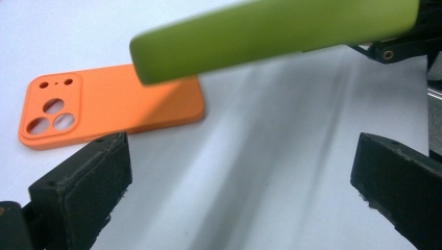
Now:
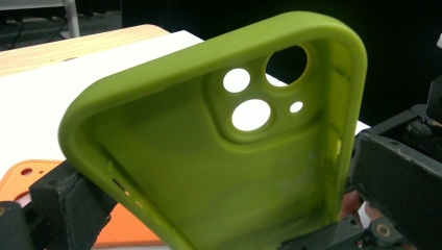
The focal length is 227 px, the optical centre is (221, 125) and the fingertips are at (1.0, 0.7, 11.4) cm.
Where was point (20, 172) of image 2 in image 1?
[38, 86]
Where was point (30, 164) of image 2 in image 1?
[44, 78]
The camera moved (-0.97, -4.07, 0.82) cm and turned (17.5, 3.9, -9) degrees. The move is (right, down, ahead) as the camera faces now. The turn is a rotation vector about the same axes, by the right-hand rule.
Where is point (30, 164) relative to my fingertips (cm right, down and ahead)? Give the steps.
In image 1: (44, 78)
Lens distortion: small
Corrected for the turn = (44, 78) rotated by (-17.5, -3.9, 9) degrees = (29, 118)
Shift in y = 118 - 164 = -46 px
Pixels from centre = 118 - 125 = -7 px
Depth = (focal length * move down - pixels from centre * move ahead) / shift = (227 * (-4.07) - (-7) * 0.82) / (-46) = (-923.89 - (-5.74)) / (-46) = -918.15 / (-46) = 20.0 cm
Right of the camera: about -17.0 cm
Down from the camera: about 3.5 cm
Offset = (right, down, depth) - fingertips = (-17.0, 3.5, 20.0) - (1.0, 0.7, 11.4) = (-18.0, 2.8, 8.6) cm
Between the fingers? no
